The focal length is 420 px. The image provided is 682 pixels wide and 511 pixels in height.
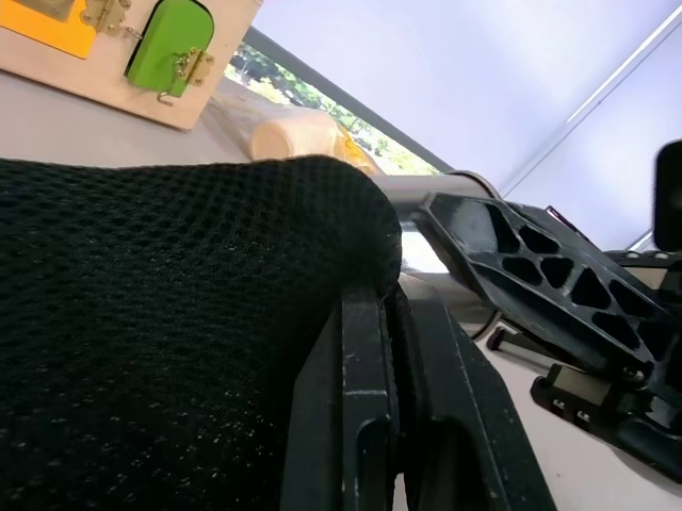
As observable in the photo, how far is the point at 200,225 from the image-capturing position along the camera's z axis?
0.10 metres

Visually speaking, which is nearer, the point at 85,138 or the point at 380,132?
the point at 85,138

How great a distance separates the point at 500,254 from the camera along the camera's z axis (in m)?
0.10

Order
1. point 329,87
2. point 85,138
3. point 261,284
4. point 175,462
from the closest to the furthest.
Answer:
point 175,462
point 261,284
point 85,138
point 329,87

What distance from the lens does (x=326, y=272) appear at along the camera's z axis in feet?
0.31

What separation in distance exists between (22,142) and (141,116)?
111mm

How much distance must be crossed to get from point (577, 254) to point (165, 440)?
0.10 metres

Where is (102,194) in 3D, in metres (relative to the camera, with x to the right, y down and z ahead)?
(-0.056, -0.015, 0.098)

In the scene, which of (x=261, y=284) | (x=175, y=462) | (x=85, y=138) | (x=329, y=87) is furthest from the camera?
(x=329, y=87)

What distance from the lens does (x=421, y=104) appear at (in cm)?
98.1

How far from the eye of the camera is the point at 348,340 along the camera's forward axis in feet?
0.23

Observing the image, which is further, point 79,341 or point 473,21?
point 473,21

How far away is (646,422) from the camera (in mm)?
99

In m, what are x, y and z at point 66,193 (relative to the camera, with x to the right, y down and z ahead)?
(-0.063, -0.015, 0.096)

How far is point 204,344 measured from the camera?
0.277ft

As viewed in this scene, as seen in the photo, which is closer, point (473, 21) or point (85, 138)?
point (85, 138)

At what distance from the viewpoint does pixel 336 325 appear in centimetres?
7.6

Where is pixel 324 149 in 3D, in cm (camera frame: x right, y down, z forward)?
(-1.8, -11.2, 43.9)

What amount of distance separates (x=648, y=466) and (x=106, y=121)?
333 millimetres

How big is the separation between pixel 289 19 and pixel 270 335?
0.74 metres

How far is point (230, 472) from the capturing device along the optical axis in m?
0.07

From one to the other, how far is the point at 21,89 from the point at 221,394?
0.894ft

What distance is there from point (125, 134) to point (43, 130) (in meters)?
0.06
